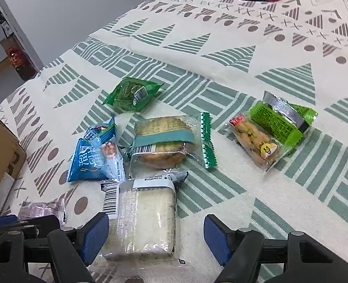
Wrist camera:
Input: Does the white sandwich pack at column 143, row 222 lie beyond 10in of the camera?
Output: nope
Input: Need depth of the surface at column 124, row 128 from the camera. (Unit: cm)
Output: 26.2cm
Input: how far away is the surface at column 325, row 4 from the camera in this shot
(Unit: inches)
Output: 13.8in
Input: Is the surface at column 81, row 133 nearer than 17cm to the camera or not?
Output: nope
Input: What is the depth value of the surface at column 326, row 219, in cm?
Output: 14.0cm
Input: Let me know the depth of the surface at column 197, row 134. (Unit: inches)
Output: 8.7in
